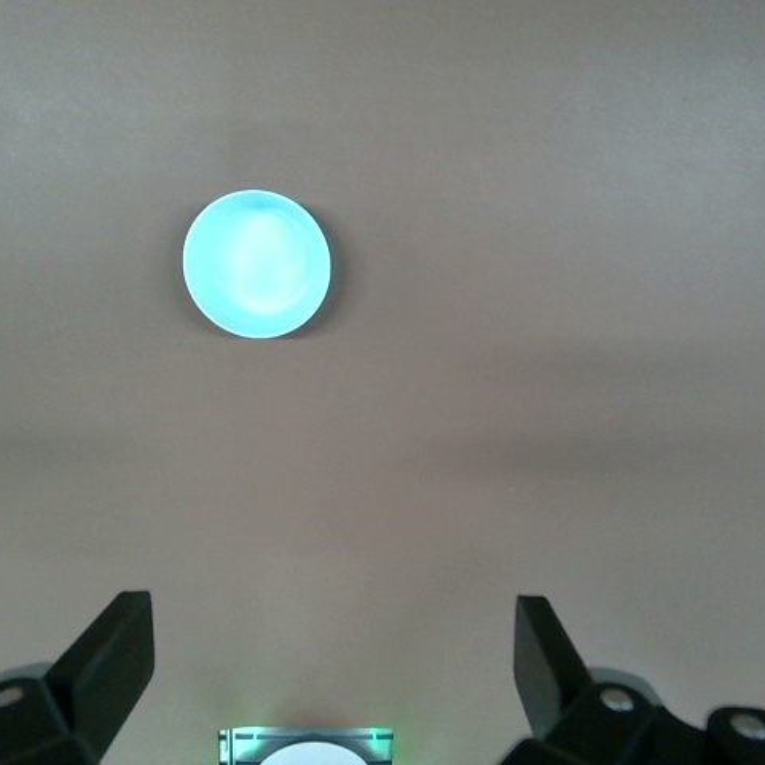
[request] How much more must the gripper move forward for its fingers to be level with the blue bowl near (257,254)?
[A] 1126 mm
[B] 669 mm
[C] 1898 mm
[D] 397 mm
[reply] [D] 397 mm
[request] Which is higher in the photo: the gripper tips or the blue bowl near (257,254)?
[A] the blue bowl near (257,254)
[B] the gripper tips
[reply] [A] the blue bowl near (257,254)
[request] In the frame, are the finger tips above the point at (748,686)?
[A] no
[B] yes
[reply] [B] yes
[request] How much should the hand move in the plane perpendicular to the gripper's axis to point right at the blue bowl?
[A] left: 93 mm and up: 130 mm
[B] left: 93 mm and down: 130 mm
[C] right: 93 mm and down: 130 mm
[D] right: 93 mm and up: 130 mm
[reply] [A] left: 93 mm and up: 130 mm
